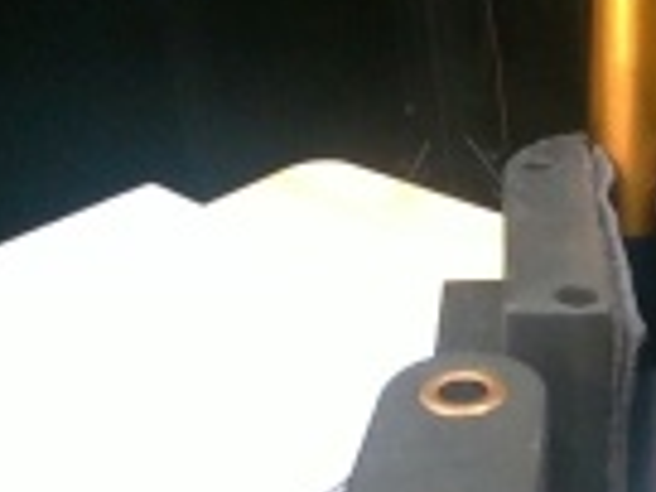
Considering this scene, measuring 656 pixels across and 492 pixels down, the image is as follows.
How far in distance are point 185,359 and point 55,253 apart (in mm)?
122

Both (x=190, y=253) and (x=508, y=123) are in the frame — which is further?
(x=508, y=123)

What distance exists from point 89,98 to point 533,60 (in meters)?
0.607

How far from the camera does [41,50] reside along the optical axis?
1266mm

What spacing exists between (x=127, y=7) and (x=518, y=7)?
521mm

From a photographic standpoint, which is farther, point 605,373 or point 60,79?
point 60,79

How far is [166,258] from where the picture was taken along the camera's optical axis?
1.563 ft

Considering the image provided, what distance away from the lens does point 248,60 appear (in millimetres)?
1440

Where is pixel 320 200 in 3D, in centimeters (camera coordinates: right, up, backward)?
(-0.2, 2.4, -54.1)

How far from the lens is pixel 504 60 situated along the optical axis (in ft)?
4.834

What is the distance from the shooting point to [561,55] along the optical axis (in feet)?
4.926

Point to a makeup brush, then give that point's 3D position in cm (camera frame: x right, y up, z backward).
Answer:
[629, 16], at (2.8, 2.1, -9.2)

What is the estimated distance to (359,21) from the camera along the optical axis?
1535mm

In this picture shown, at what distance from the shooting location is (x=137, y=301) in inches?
17.56

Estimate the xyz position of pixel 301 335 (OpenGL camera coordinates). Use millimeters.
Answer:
(-8, -33, -404)

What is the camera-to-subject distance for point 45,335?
0.435m

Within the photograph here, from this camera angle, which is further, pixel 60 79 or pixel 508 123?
pixel 508 123

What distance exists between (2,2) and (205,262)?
0.860 m
